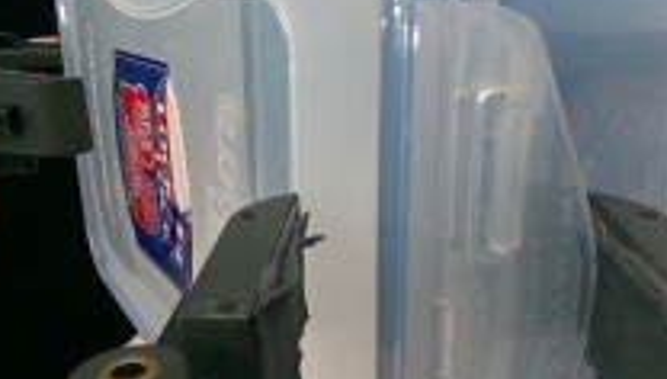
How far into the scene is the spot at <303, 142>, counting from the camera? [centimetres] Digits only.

10.7

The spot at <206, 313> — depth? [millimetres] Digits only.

67

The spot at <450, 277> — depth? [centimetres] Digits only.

8.3

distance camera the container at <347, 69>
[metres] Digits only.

0.091

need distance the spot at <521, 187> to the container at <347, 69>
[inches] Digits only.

1.1

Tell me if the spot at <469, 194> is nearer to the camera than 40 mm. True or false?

false

